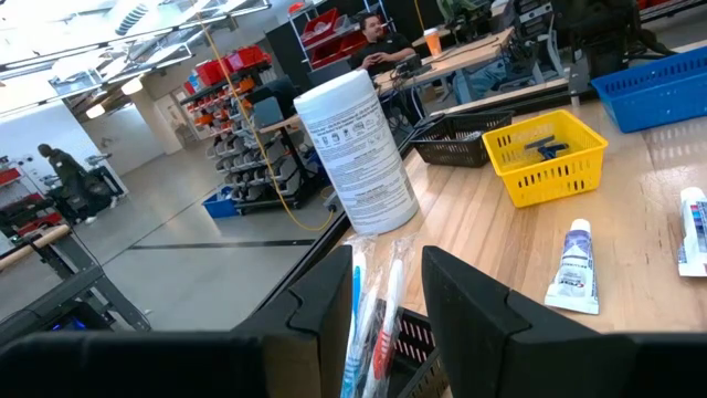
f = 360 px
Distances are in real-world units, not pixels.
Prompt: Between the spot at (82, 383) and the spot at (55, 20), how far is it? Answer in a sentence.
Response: Measured in 3D, the distance from the spot at (55, 20) to the spot at (82, 383) is 18.1 ft.

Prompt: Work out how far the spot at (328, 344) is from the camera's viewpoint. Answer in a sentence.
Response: The spot at (328, 344) lies at roughly 0.2 ft from the camera.

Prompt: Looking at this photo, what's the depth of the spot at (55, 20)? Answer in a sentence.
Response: The camera sees the spot at (55, 20) at a depth of 12.9 ft.

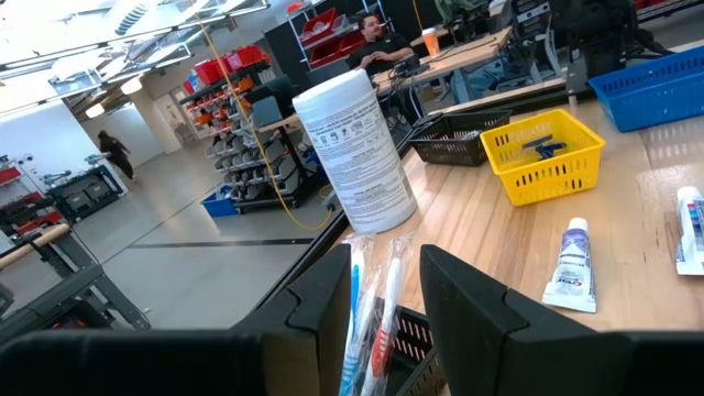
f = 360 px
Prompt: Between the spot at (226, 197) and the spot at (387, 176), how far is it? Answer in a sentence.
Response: Measured in 3D, the distance from the spot at (387, 176) to the spot at (226, 197) is 11.1 ft.

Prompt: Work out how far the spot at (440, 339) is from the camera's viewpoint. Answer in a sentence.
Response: The spot at (440, 339) lies at roughly 0.3 ft from the camera.

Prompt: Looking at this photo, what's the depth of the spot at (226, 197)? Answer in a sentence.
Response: The camera sees the spot at (226, 197) at a depth of 11.7 ft.

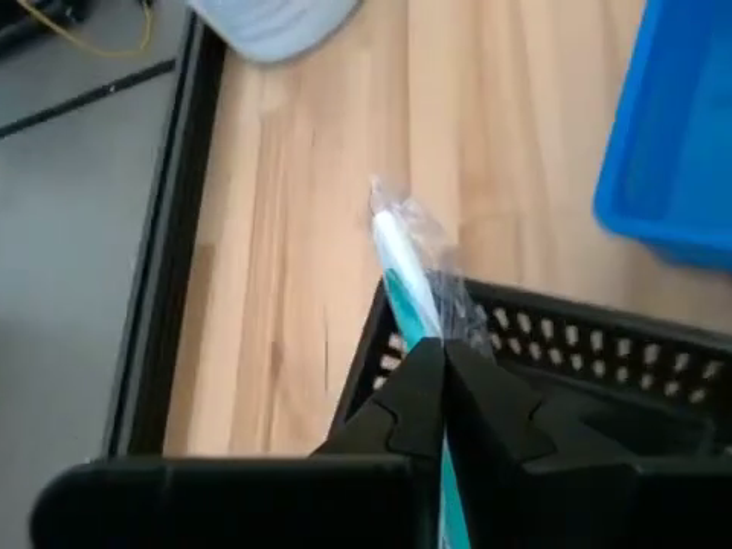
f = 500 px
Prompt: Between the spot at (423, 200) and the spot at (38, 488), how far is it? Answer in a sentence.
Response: Measured in 3D, the distance from the spot at (38, 488) to the spot at (423, 200) is 6.0 ft.

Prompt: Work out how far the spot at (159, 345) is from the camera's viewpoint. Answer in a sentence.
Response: The spot at (159, 345) lies at roughly 0.8 ft from the camera.

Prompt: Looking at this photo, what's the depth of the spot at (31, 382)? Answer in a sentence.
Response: The camera sees the spot at (31, 382) at a depth of 5.7 ft.

